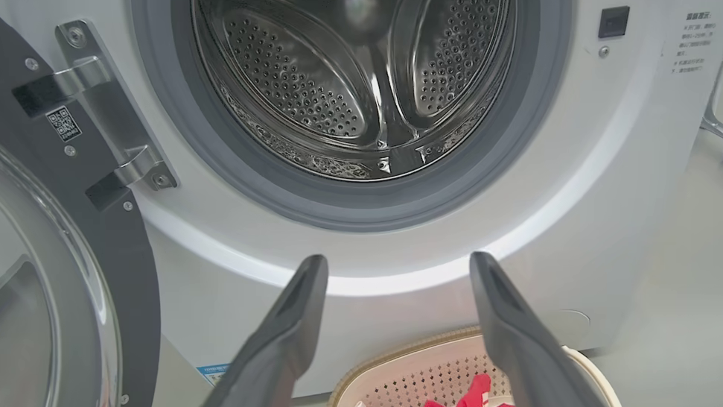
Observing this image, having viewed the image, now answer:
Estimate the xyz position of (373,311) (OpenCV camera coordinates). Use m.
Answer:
(0.012, 0.109, 0.362)

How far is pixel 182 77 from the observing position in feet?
0.897

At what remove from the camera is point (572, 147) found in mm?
261

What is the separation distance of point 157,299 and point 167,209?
0.262 ft

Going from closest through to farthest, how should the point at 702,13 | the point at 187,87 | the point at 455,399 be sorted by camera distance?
1. the point at 702,13
2. the point at 187,87
3. the point at 455,399

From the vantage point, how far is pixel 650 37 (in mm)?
213

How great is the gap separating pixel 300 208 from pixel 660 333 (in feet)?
1.873

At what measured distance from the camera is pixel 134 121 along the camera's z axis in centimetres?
28.8

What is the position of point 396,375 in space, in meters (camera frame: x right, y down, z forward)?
(0.039, 0.194, 0.395)

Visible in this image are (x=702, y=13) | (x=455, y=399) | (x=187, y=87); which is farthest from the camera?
(x=455, y=399)

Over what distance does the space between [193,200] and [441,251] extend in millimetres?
224

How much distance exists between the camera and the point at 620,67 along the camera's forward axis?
8.91 inches

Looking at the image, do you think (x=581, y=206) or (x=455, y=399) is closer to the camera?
(x=581, y=206)

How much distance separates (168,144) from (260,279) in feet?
0.447

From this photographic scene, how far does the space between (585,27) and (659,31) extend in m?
0.047

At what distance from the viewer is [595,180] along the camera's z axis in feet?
0.874

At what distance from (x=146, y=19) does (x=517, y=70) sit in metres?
0.254

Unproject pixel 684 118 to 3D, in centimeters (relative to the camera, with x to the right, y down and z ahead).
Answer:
(22.7, -6.0, 23.3)

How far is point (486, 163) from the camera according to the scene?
0.277 metres

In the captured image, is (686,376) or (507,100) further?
(686,376)

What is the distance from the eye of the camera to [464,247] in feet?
1.047

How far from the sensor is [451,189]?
0.296m
